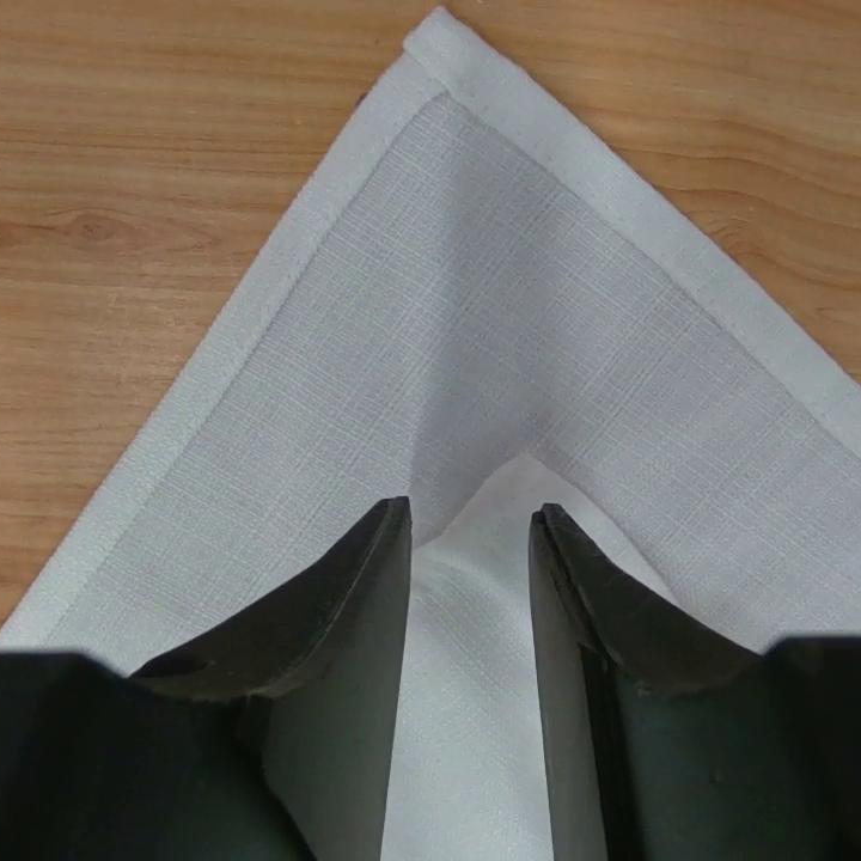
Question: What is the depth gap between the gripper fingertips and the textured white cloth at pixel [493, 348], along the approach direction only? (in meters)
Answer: Something like 0.028 m.

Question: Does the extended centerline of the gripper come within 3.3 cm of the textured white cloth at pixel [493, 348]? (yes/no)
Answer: yes

